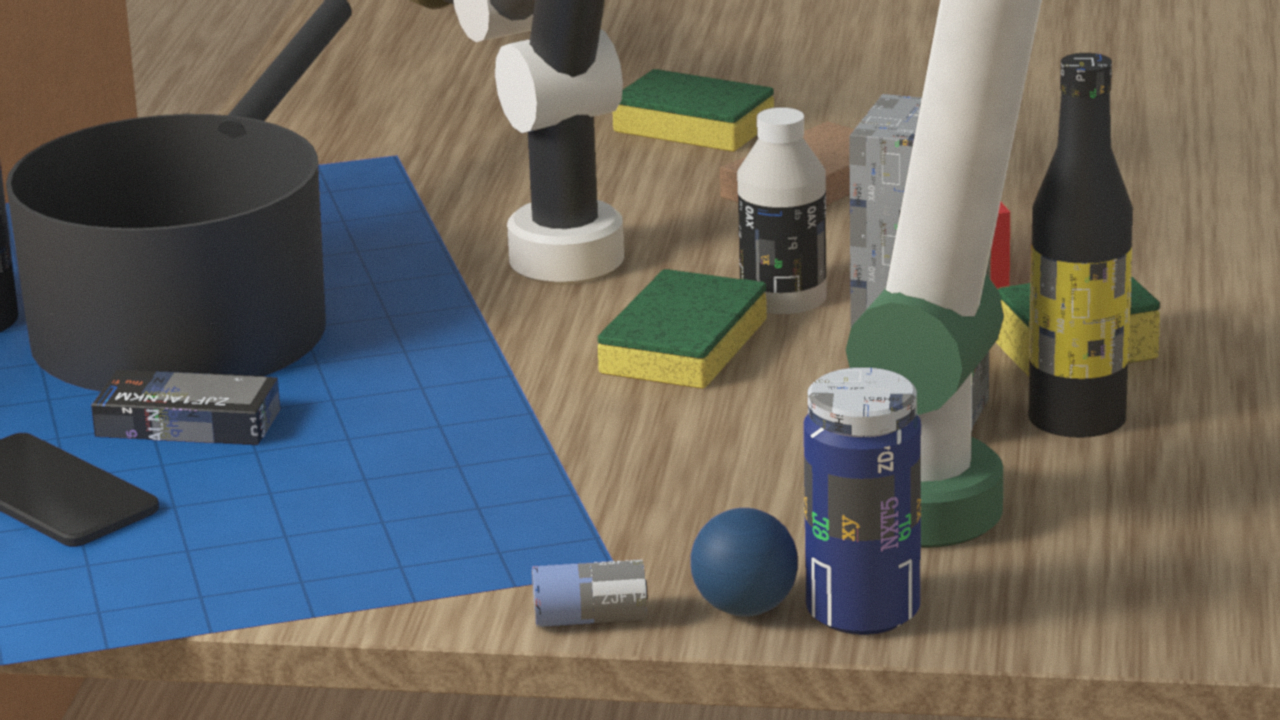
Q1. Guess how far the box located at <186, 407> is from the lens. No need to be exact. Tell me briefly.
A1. 2.1m, roughly.

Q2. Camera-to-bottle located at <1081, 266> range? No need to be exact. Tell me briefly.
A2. Approximately 2.0m.

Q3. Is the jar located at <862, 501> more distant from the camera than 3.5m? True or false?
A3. False.

